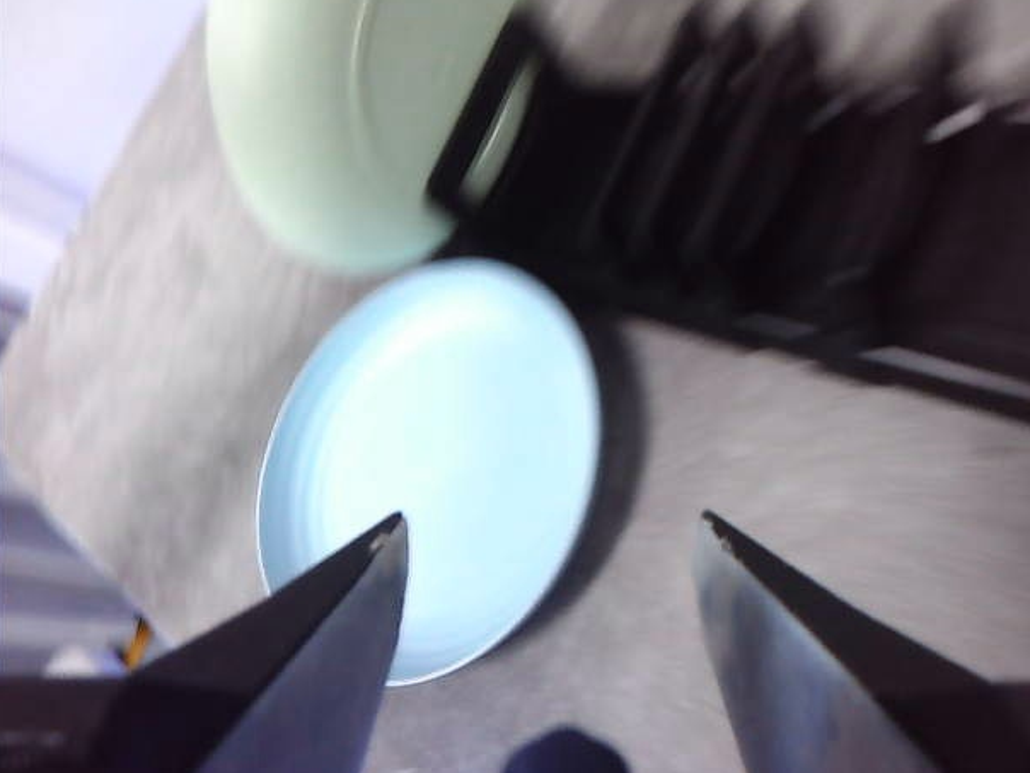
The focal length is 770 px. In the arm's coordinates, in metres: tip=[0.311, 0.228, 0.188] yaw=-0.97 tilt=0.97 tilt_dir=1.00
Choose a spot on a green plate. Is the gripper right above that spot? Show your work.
Green plate: pixel (362, 104)
Where the gripper would land: (790, 665)
Error right in the picture ≈ -0.098 m
Error up in the picture ≈ 0.185 m
Picture right, in the arm's axes = (cos(yaw), sin(yaw)) = (cos(-0.97), sin(-0.97)) = (0.565, -0.825)
Picture up, in the arm's axes = (-sin(yaw), cos(yaw)) = (0.825, 0.565)
Move = error right × picture right + error up × picture up = -0.098 × (0.565, -0.825) + 0.185 × (0.825, 0.565) = (0.097, 0.185) m
New position = tip + move = (0.311, 0.228) + (0.097, 0.185) = (0.408, 0.413) m
Distance to move = √(0.097² + 0.185²) = 0.209 m
Lined up (within 0.02 m)? 0.209 ≥ 0.02, so no
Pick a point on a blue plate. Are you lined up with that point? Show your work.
Blue plate: pixel (440, 456)
Where the gripper would land: (790, 665)
Error right in the picture ≈ -0.155 m
Error up in the picture ≈ 0.106 m
Picture right, in the arm's axes = (cos(yaw), sin(yaw)) = (cos(-0.97), sin(-0.97)) = (0.565, -0.825)
Picture up, in the arm's axes = (-sin(yaw), cos(yaw)) = (0.825, 0.565)
Move = error right × picture right + error up × picture up = -0.155 × (0.565, -0.825) + 0.106 × (0.825, 0.565) = (0.000, 0.188) m
New position = tip + move = (0.311, 0.228) + (0.000, 0.188) = (0.311, 0.416) m
Distance to move = √(0.000² + 0.188²) = 0.188 m
Lined up (within 0.02 m)? 0.188 ≥ 0.02, so no
